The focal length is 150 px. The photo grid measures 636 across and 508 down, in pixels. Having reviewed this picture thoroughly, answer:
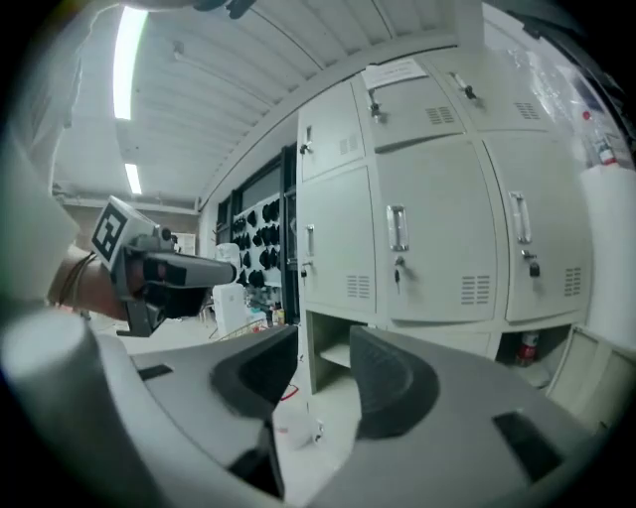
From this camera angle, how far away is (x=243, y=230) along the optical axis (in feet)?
8.114

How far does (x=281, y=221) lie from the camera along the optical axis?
1.673m

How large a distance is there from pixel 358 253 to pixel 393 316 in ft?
0.622

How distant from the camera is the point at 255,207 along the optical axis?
224.9cm

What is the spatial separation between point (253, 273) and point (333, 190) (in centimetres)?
209.4

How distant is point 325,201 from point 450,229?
0.367 meters

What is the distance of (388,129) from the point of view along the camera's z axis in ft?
1.108

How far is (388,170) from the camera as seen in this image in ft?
1.148

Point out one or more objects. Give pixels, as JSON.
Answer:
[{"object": "fire extinguisher", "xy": [527, 350]}]

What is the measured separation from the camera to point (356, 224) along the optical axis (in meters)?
0.420

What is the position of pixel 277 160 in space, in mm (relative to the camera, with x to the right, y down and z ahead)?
(-656, -1353, 1942)

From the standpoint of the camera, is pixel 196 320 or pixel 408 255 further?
pixel 196 320

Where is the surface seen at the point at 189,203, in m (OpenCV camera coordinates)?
(-3.848, -1.408, 3.374)

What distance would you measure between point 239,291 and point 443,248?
74.03 inches

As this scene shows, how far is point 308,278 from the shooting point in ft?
1.729

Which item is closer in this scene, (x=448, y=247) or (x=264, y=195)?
(x=448, y=247)

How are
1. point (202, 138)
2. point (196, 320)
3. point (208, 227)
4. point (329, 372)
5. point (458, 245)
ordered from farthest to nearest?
1. point (208, 227)
2. point (196, 320)
3. point (202, 138)
4. point (329, 372)
5. point (458, 245)

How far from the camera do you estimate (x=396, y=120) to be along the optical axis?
0.323m
